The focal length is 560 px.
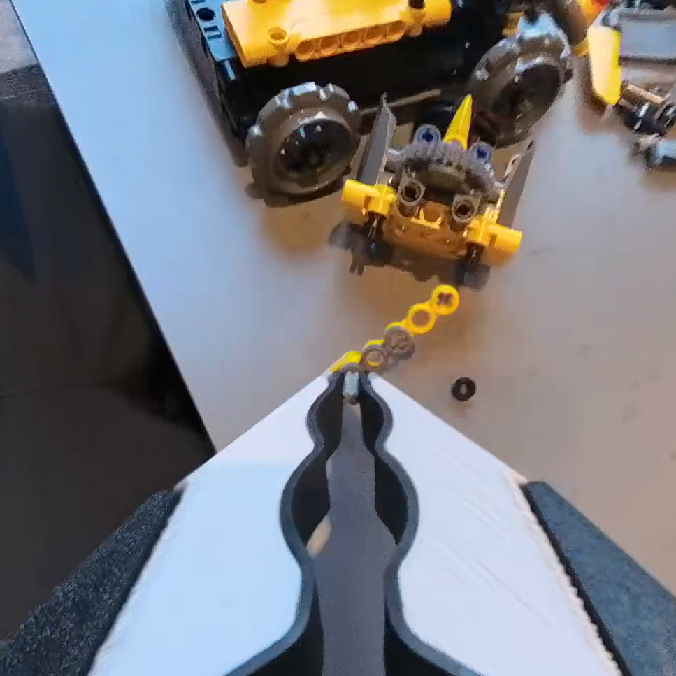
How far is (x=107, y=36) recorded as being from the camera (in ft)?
0.812

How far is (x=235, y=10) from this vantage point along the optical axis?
0.657ft

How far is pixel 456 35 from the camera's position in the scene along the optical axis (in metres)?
0.224

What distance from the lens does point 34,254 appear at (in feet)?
1.023

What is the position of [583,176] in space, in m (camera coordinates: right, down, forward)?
(0.097, -0.059, 0.233)

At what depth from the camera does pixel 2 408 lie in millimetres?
262

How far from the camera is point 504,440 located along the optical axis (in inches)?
7.11

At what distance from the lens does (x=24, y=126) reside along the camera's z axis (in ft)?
1.186

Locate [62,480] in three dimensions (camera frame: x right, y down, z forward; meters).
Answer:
(-0.125, 0.068, 0.251)

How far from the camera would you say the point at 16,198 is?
0.327 m

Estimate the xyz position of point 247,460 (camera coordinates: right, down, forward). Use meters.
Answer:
(-0.016, 0.024, 0.101)

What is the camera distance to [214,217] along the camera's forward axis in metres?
0.213
